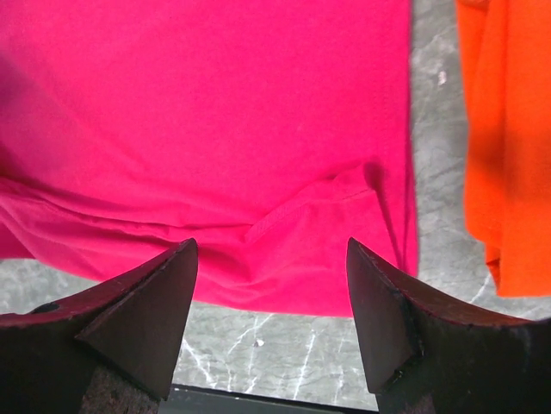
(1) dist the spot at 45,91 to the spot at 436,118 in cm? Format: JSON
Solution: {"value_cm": 30.3}
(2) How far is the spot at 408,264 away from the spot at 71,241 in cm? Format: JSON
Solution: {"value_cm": 30.3}
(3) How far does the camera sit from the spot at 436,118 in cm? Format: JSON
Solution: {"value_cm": 20.0}
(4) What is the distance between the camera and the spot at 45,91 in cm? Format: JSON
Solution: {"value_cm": 27.8}
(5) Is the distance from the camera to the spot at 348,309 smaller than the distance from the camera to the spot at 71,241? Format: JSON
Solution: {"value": true}
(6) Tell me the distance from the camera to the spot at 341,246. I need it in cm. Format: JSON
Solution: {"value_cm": 24.7}
